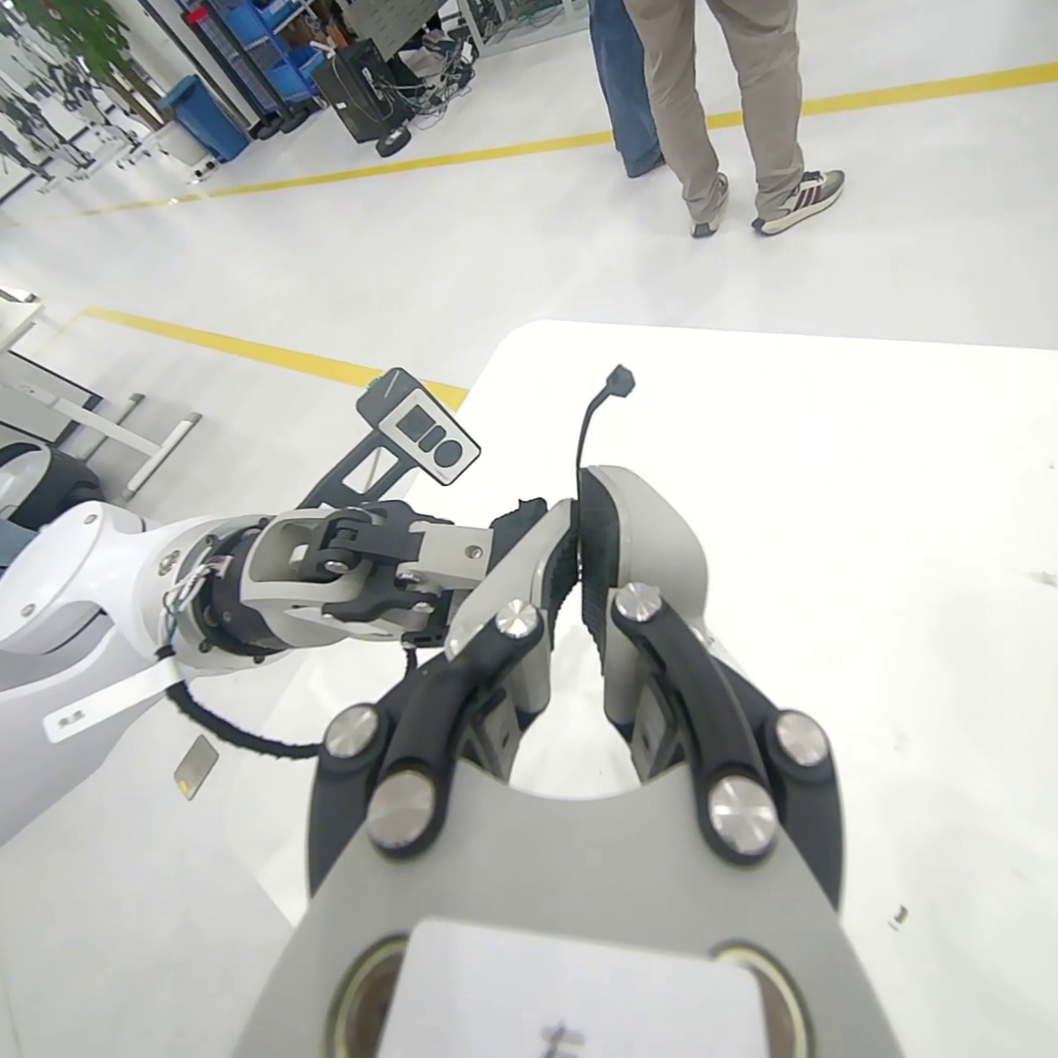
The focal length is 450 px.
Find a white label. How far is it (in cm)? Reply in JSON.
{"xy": [473, 990], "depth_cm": 4.4}
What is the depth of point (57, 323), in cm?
371.6
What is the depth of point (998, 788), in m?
0.239
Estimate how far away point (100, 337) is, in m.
3.220
